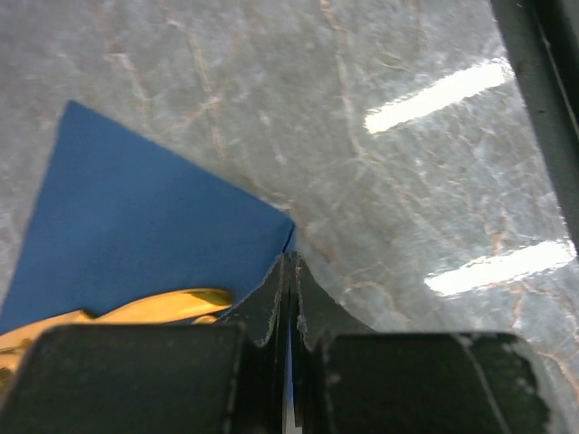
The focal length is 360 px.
<question>From where the camera sits, does the point at column 270, row 304 lie nearer than the point at column 544, row 252? Reply YES or NO.</question>
<answer>YES</answer>
<question>For this image, determine the depth of the point at column 52, row 80. A rough figure will do.</question>
<answer>0.21 m</answer>
<question>How far off is the point at column 336, row 388 from whoever took this picture? A rough figure will do.</question>
<answer>0.03 m</answer>
<question>Which of these is closer to the viewer: the point at column 110, row 21 or the point at column 276, row 268?</question>
<answer>The point at column 276, row 268</answer>
<question>How far away from the viewer does the point at column 439, row 282 sit? A rough figure will do.</question>
<answer>0.17 m</answer>
<question>What's the spatial distance between the point at column 336, row 388 and the point at column 52, row 80? A rough figure will do.</question>
<answer>0.26 m</answer>
<question>Estimate the distance that separates the point at column 110, row 21 and the point at column 439, row 282. A rough figure will do.</question>
<answer>0.23 m</answer>
